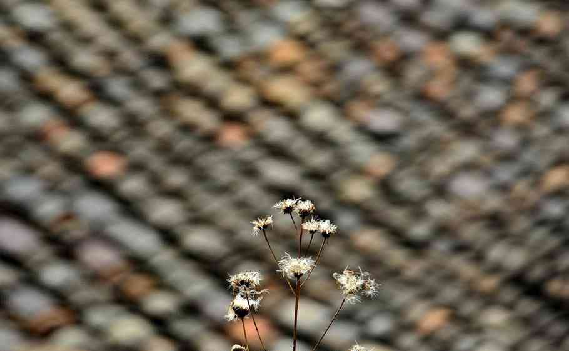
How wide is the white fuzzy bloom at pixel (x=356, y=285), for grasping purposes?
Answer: 0.8 in.
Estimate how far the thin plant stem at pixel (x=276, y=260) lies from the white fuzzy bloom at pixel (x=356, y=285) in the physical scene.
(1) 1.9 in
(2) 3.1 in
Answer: 1
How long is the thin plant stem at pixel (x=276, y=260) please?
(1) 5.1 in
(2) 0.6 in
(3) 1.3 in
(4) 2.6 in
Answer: 3
